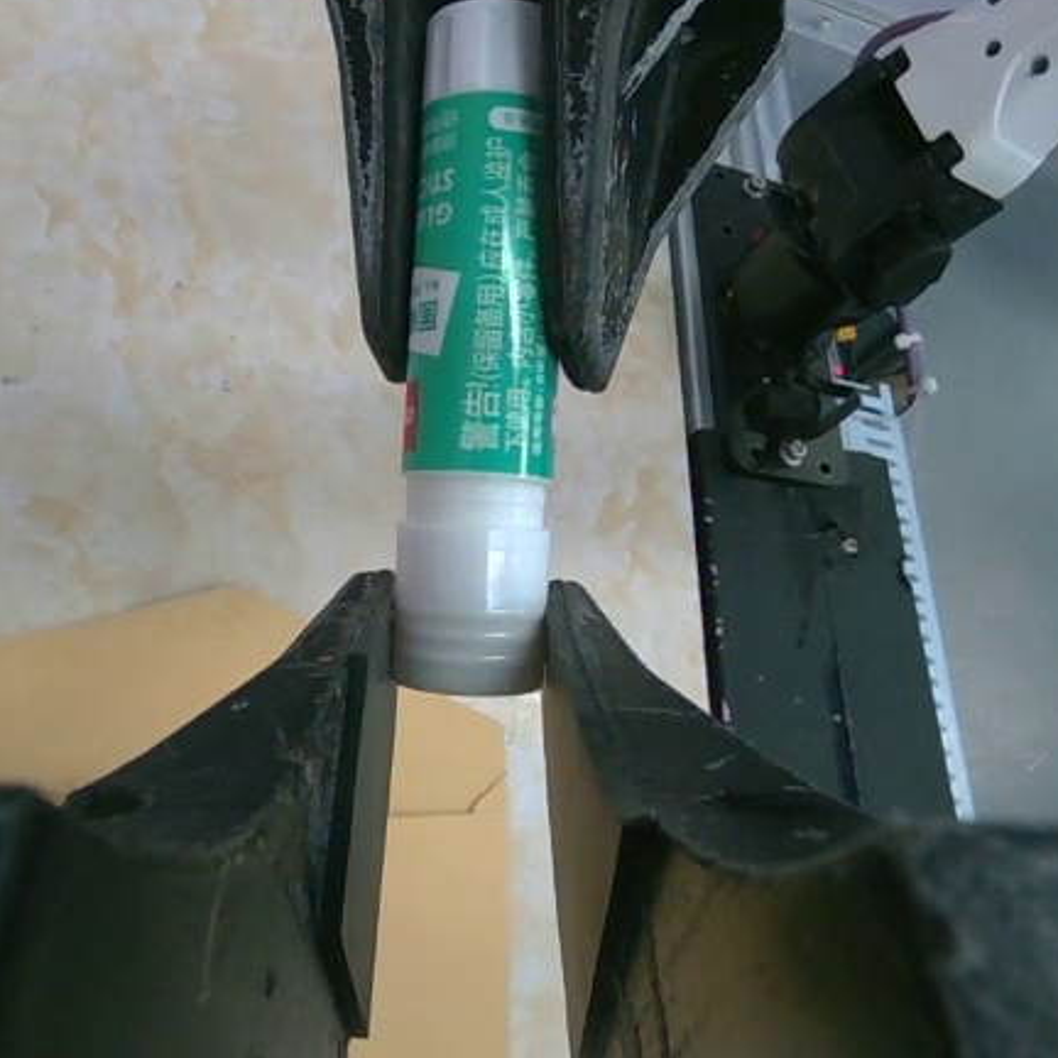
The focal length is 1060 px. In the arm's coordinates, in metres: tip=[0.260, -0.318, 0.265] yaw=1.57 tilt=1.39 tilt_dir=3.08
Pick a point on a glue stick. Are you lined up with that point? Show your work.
Glue stick: pixel (478, 397)
Where the gripper would land if lowered vertically: (462, 610)
Offset right in the image ≈ -0.008 m
Offset up in the image ≈ 0.014 m
Image right, in the arm's axes = (cos(yaw), sin(yaw)) = (cos(1.57), sin(1.57)) = (0.001, 1.000)
Image up, in the arm's axes = (-sin(yaw), cos(yaw)) = (-1.000, 0.001)
Move = offset right × image right + offset up × image up = -0.008 × (0.001, 1.000) + 0.014 × (-1.000, 0.001) = (-0.014, -0.008) m
Target = tip + move = (0.260, -0.318) + (-0.014, -0.008) = (0.246, -0.326) m
Length of the move = √((-0.014)² + (-0.008)²) = 0.016 m
Lined up (within 0.02 m)? 0.016 < 0.02, so yes
